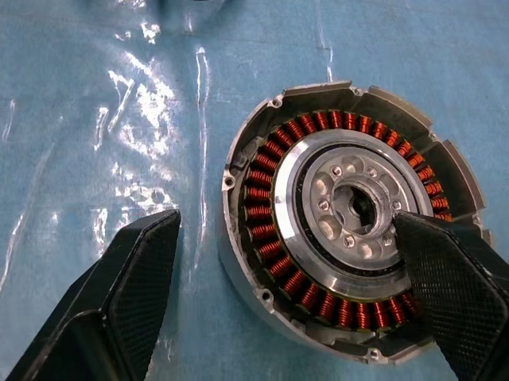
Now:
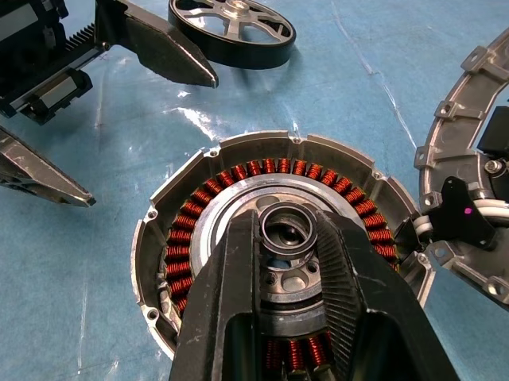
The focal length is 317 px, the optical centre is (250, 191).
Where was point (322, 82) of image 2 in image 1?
[258, 41]
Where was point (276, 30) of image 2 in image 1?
out of view
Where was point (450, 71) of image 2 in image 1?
[406, 73]
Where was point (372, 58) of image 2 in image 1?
[330, 25]
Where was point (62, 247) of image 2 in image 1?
out of view
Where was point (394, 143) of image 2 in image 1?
hidden
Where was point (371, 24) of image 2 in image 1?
out of view
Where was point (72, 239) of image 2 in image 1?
out of view
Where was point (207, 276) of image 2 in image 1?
on the gripper
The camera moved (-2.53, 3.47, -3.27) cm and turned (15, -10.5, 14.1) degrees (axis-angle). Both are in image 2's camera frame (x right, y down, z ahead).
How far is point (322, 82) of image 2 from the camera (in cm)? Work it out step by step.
Match in image 1: (258, 41)
Lens distortion: small
Corrected for the turn = (258, 41) rotated by (-15, 10.5, -14.1) degrees = (289, 127)
Disparity in y = 127 - 82 = 45 px
Pixels from centre = 127 - 191 = -64 px
Depth = (focal length · move down - pixels from centre · move ahead) / disparity = (317 · 3.47 - (-64) · (-3.27)) / 45 = (1099.99 - 209.28) / 45 = 890.71 / 45 = 19.8 cm
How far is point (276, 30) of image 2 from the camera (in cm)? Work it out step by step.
Match in image 1: out of view, so can't triangulate
Depth ≈ 21.4 cm
